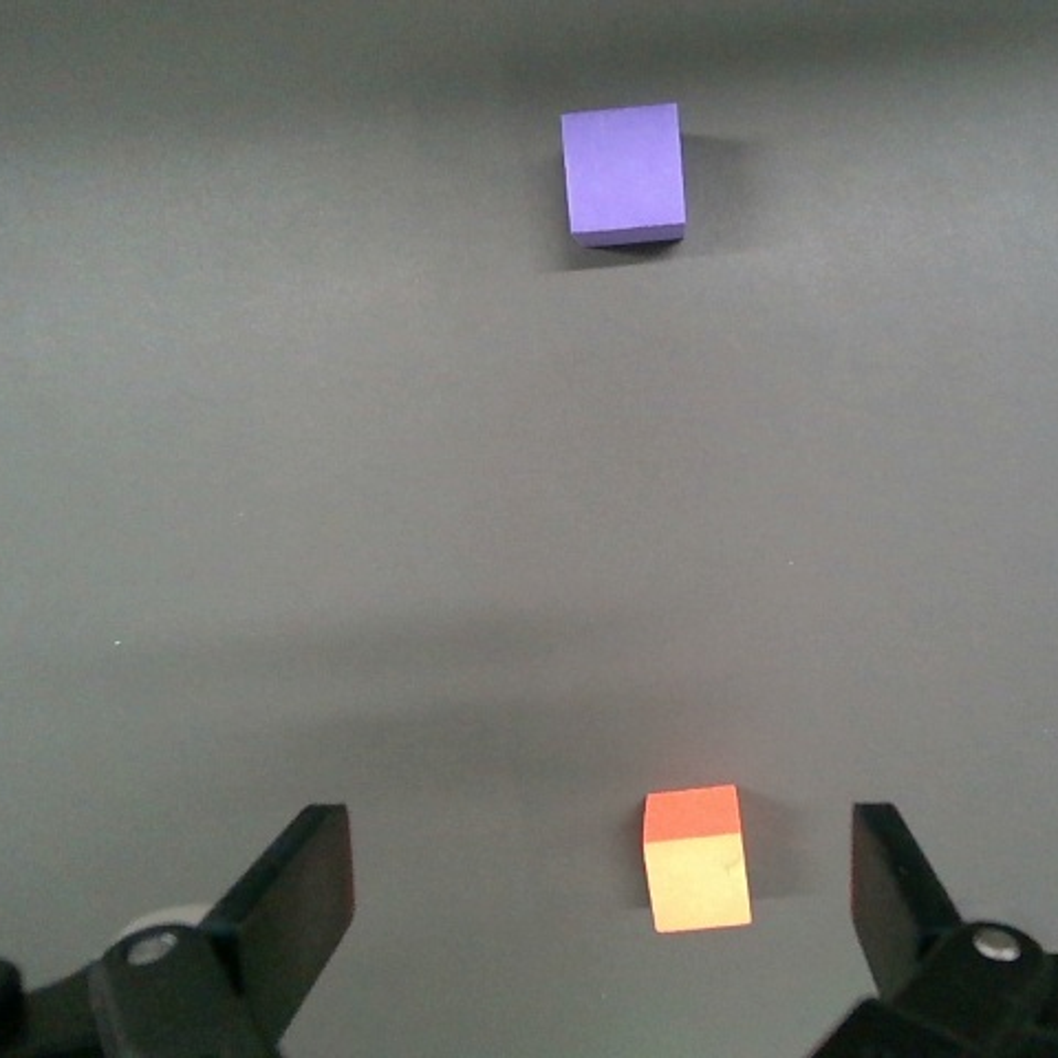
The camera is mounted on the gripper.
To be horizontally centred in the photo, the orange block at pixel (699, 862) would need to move left.
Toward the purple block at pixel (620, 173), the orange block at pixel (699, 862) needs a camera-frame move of 4.7cm left, 39.2cm up and 7.9cm back.
